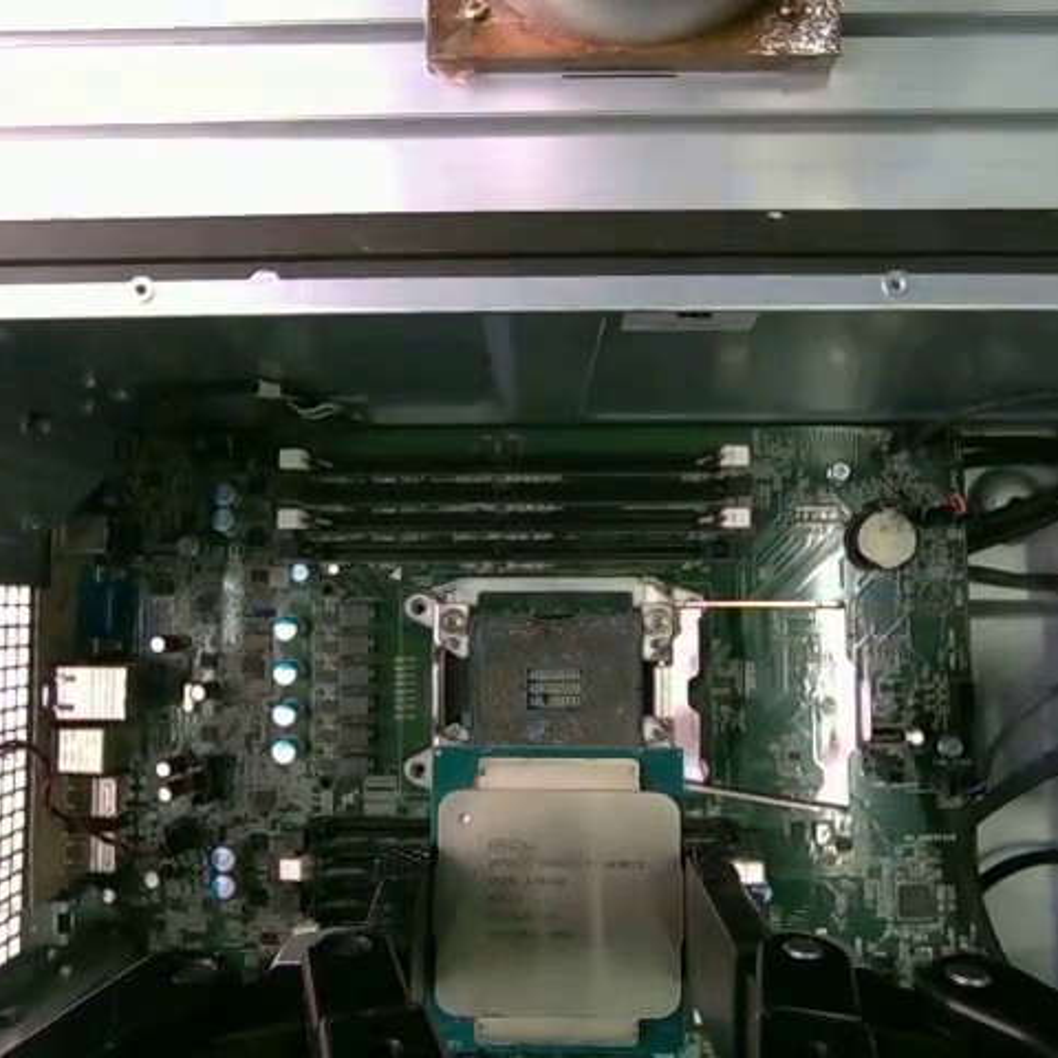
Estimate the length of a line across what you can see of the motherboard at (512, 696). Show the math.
Actual span ≈ 28.0 cm
Opposite edges: (128, 694), (970, 699)
Apparent span = √((970 - 128)² + (699 - 694)²) = 842 px
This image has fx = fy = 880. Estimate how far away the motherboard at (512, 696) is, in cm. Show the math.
Depth = focal length · actual span / apparent span = 880 · 28.0 / 842 = 29.3 cm
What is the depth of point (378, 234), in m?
0.158
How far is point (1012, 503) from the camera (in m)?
0.311
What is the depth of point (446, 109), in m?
0.330
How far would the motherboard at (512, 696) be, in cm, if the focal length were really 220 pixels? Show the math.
Depth = focal length · actual span / apparent span = 220 · 28.0 / 842 = 7.3 cm
